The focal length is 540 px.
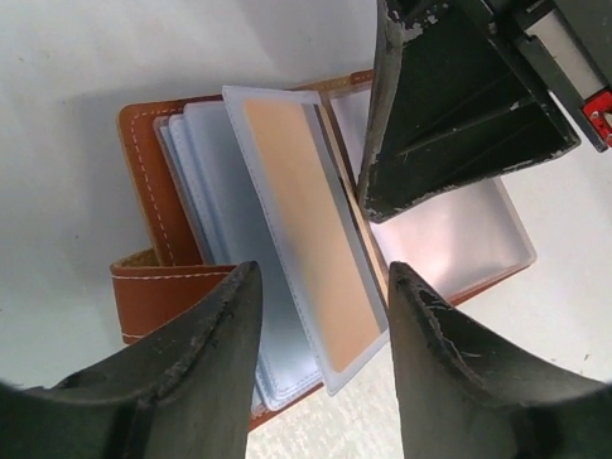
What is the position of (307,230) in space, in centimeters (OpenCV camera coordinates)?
(0.1, 0.0, 16.3)

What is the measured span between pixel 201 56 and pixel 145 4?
0.081 ft

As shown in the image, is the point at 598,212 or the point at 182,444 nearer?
the point at 182,444

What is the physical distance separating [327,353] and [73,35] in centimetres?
12.7

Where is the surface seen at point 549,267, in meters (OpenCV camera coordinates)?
(0.121, 0.019, 0.264)

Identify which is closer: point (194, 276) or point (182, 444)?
point (182, 444)

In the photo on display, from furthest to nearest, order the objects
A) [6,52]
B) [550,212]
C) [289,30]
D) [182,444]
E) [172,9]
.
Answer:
[550,212]
[289,30]
[172,9]
[6,52]
[182,444]

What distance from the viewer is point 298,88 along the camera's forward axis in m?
0.204

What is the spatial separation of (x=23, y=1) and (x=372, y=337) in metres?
0.153

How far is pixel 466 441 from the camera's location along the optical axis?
0.065 m

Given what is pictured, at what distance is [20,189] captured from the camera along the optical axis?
0.162 m

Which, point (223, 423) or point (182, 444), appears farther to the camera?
point (223, 423)

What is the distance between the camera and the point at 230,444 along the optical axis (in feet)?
0.342

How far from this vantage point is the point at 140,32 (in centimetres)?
18.4

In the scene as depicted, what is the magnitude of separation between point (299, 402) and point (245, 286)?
0.084 m

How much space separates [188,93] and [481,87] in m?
0.098

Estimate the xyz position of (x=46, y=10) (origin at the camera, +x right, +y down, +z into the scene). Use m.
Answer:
(-0.082, -0.069, 0.171)

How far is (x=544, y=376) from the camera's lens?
2.81 inches

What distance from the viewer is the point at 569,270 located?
0.270 meters

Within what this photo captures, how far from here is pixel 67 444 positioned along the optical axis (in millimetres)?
49

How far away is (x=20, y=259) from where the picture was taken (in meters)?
0.159

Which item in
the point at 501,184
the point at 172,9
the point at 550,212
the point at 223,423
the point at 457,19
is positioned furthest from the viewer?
the point at 550,212

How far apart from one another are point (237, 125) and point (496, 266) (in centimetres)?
13.6
